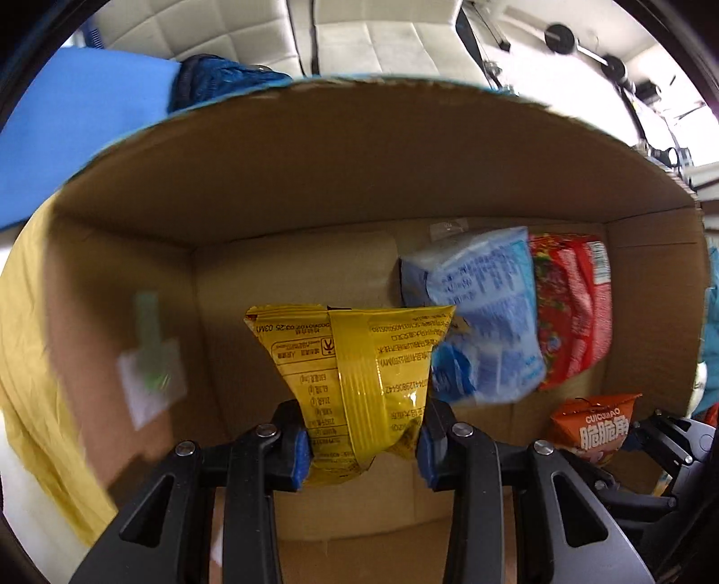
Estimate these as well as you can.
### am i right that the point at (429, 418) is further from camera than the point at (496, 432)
Nope.

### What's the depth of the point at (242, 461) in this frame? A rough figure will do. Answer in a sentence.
Relative to the camera, the point at (242, 461) sits at a depth of 6 centimetres.

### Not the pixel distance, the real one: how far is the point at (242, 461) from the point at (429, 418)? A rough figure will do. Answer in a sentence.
The real-world distance between the point at (242, 461) and the point at (429, 418) is approximately 6 centimetres.

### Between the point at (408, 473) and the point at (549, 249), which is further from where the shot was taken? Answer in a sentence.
Of the point at (549, 249) and the point at (408, 473), the one sitting further away is the point at (408, 473).

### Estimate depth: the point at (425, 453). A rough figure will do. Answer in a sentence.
The point at (425, 453) appears at a camera distance of 7 centimetres.

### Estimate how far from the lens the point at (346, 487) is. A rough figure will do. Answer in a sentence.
The camera sees the point at (346, 487) at a depth of 19 centimetres.

